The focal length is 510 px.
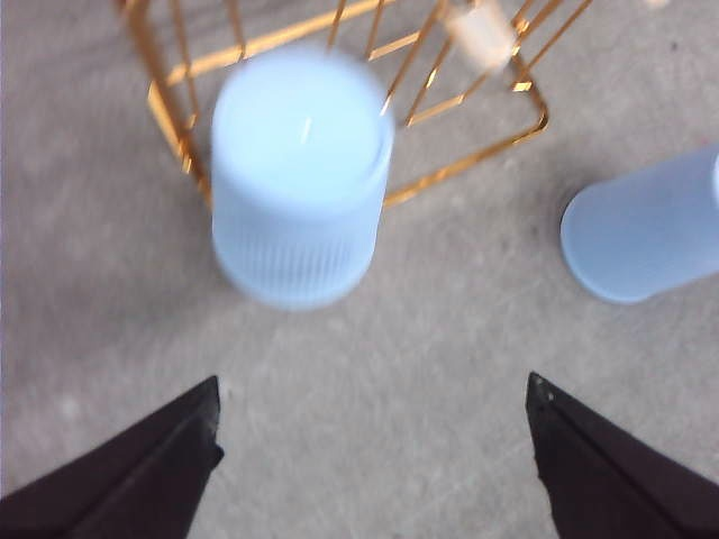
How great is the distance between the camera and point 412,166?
0.329 m

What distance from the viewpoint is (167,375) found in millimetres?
280

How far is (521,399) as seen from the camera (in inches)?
12.37

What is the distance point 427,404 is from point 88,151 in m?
0.246

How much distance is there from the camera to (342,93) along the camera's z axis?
0.169 meters

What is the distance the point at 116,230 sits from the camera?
0.949ft

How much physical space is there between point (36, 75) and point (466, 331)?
29.6cm

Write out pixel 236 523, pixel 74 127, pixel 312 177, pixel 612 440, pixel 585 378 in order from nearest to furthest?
pixel 612 440, pixel 312 177, pixel 236 523, pixel 74 127, pixel 585 378

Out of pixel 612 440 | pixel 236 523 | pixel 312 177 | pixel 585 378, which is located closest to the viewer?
pixel 612 440

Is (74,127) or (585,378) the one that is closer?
(74,127)

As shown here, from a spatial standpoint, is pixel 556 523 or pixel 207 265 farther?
pixel 207 265

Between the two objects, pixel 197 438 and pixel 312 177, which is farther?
pixel 312 177

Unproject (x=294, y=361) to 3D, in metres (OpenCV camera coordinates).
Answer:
(-0.046, 0.053, 0.294)

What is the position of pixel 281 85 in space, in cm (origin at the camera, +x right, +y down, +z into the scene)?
(-3.0, -5.9, 16.5)

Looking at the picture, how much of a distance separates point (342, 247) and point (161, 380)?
5.63 inches

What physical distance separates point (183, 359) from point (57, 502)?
21.8 centimetres

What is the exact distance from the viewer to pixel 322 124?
0.543 ft

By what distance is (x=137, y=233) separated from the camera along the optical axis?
291 mm

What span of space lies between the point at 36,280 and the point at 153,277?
0.059m

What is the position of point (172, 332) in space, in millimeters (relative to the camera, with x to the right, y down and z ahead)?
(-112, 36, 284)

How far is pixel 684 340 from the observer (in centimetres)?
34.3

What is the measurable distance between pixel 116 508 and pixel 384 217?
254 millimetres

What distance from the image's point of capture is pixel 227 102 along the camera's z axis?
160mm
